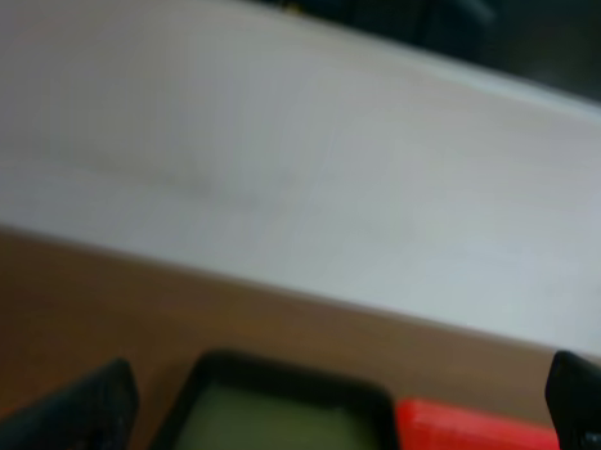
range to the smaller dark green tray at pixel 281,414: 39 centimeters
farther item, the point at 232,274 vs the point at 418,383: The point at 232,274
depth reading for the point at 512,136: 57 centimeters
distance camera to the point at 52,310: 48 centimeters
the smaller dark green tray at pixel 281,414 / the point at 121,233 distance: 39 centimeters
